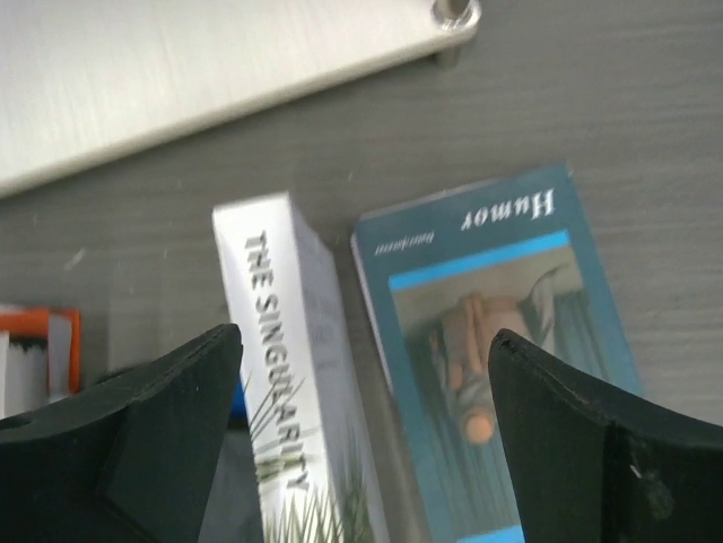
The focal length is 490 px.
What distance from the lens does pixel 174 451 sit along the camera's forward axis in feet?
0.333

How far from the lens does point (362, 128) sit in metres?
0.435

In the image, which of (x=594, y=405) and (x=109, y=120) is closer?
(x=594, y=405)

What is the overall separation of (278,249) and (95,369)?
0.898 feet

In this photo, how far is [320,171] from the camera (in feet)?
1.416

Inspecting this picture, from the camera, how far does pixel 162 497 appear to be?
0.096 metres

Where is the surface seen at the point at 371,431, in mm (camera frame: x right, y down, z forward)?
(8, 129, 393)

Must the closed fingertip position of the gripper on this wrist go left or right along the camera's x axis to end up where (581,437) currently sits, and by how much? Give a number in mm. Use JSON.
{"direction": "right", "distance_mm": 38}

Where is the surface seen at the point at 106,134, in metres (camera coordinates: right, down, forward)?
(-0.198, -0.107, 0.382)

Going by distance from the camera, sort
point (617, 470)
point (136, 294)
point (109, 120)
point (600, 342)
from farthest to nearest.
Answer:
point (136, 294)
point (109, 120)
point (600, 342)
point (617, 470)

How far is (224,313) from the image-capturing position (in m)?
0.419

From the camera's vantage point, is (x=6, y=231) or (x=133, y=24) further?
(x=6, y=231)

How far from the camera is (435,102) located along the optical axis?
433mm

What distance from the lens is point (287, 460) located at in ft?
0.760

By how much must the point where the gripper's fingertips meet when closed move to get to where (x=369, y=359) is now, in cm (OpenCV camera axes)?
(0.7, 5.2, 25.3)

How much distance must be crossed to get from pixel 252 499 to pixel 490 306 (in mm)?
224

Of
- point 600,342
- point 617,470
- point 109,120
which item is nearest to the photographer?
point 617,470

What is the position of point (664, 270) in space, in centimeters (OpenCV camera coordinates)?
(24.9, -0.1, 39.3)

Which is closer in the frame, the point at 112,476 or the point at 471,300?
the point at 112,476

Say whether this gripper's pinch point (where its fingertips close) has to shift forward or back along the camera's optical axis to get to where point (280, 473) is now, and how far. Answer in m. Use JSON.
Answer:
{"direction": "forward", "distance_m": 0.082}

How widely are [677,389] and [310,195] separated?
33.9 cm

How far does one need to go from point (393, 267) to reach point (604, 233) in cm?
18.1

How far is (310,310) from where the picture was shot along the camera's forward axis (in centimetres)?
25.2

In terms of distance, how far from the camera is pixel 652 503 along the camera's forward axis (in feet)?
0.206

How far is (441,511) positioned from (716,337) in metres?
0.259

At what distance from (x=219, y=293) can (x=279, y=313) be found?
0.649ft

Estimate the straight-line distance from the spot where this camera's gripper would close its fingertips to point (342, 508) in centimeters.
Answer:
12.7
